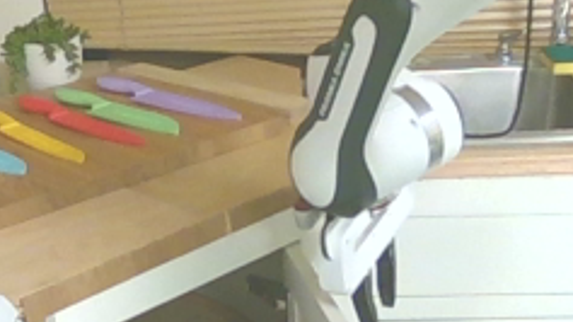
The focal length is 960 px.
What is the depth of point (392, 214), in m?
1.10
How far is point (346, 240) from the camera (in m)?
1.01
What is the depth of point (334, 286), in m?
1.02
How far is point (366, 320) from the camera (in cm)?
111.1
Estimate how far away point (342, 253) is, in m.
1.01
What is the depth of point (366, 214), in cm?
104.4
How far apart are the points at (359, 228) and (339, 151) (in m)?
0.20
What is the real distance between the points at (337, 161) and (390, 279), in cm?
32.7
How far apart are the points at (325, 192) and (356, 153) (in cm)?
5.5
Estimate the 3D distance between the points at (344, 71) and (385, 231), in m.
0.32
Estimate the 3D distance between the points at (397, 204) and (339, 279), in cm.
14.8
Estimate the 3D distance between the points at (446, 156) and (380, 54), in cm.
18.8
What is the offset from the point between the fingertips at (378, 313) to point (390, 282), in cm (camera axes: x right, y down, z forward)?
1.5, -3.8, 0.1
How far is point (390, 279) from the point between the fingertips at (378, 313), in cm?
4.3
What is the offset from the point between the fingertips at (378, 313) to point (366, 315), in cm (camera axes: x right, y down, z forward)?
-2.2, -0.2, -4.2
